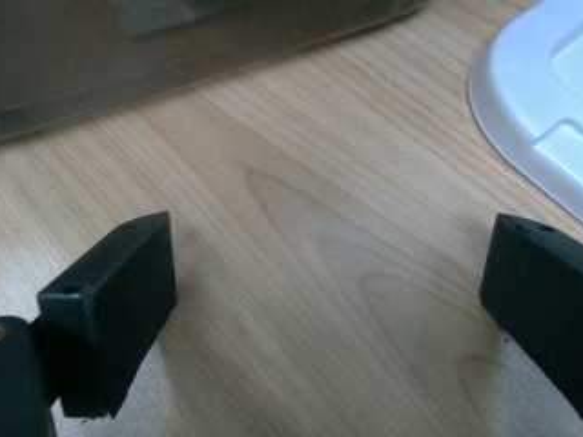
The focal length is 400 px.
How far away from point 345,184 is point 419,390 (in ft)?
0.189

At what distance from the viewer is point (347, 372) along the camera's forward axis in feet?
0.304

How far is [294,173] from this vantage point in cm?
11.8

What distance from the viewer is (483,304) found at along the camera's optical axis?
99 mm

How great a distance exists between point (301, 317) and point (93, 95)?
0.097m

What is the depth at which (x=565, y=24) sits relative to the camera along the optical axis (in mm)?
133

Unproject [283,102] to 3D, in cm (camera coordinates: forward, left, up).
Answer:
(13.2, 0.3, 3.9)

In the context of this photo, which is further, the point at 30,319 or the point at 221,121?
the point at 221,121

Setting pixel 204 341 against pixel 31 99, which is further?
pixel 31 99

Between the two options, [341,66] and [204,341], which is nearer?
[204,341]

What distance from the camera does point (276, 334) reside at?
0.097m

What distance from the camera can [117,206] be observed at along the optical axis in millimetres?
113

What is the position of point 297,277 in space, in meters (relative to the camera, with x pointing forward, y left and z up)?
(0.104, -0.002, -0.015)

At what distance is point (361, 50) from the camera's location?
0.144 meters

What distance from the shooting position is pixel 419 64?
0.461 ft

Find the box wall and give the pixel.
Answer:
[130,62]
